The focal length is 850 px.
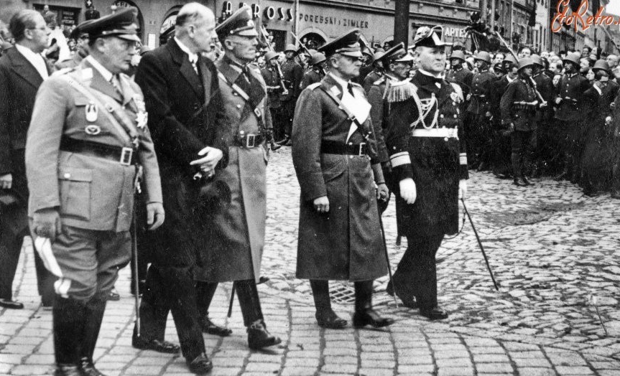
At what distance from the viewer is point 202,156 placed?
4.56 m

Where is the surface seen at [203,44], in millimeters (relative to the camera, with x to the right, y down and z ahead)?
(-585, -793, 4704)

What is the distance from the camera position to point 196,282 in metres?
5.19

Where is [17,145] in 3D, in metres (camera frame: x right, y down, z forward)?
(-1.82, -0.27, 5.34)

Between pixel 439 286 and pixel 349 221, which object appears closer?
pixel 349 221

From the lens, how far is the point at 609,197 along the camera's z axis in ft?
40.3

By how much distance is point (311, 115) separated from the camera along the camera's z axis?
550 cm

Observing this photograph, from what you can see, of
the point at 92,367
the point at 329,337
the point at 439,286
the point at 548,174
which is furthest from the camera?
the point at 548,174

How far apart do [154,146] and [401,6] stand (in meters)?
6.79

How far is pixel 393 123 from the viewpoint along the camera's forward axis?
605 cm

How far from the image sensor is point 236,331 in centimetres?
541

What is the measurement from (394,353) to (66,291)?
1988 mm

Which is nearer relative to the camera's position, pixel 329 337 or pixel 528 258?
pixel 329 337

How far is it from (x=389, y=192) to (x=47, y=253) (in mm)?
3716

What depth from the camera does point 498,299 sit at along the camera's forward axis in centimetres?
648

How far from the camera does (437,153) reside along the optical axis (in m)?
6.06

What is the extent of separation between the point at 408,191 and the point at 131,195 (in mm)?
2342

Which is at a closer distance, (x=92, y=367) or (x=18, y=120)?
(x=92, y=367)

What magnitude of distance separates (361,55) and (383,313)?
1850 millimetres

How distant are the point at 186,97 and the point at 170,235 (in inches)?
29.7

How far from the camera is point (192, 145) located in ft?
14.8

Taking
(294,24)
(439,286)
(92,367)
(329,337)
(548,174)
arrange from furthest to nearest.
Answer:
(294,24), (548,174), (439,286), (329,337), (92,367)

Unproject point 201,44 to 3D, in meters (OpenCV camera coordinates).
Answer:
(-0.60, -0.79, 4.70)
